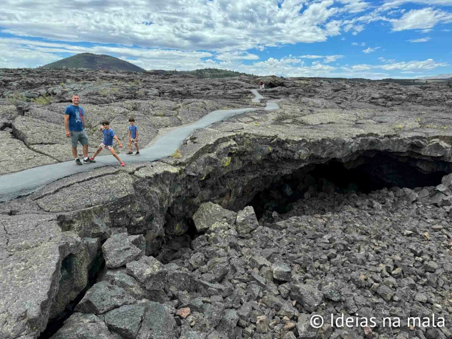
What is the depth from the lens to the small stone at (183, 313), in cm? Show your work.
Edges: (175, 313), (190, 313)
Actual size across the line of sight ≈ 35.7 cm
Apparent size = 190 − 175 = 15 px
Focal length ≈ 270 px
Depth = focal length × actual size / apparent size = 270 × 35.7 / 15 = 642.6 cm
